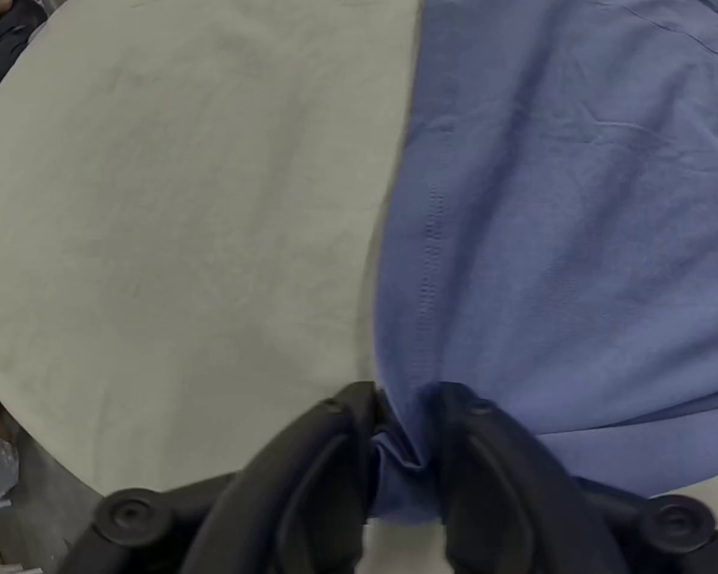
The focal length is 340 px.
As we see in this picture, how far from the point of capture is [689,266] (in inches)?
4.84

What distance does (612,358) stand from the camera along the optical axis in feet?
0.411

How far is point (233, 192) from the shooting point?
5.64 inches

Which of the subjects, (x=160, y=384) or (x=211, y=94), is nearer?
(x=160, y=384)

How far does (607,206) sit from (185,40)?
0.302 meters

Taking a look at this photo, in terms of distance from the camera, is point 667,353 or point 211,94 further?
point 211,94

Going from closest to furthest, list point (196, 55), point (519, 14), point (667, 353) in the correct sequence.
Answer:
1. point (667, 353)
2. point (519, 14)
3. point (196, 55)

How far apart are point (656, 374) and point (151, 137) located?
299mm

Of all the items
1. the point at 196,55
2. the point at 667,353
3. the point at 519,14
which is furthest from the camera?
the point at 196,55

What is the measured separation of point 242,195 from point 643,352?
0.656 ft

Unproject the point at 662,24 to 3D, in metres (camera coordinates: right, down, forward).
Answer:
(0.230, -0.199, 0.132)

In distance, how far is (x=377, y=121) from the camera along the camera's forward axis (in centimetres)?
14.0

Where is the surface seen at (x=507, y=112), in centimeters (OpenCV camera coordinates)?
(8.0, -9.6, 15.8)

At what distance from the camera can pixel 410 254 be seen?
15.2 cm

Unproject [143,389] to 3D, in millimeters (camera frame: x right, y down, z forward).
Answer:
(-95, 47, 130)

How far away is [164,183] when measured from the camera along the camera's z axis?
15.3 centimetres

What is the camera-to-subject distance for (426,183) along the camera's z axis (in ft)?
0.515

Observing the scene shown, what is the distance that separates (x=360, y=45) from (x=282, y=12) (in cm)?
7.8

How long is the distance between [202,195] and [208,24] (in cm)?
16.2

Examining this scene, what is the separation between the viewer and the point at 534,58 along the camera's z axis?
16.3 cm

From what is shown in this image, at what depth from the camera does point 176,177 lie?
0.152 meters

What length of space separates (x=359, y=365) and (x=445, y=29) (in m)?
0.179

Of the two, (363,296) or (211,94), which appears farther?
(211,94)
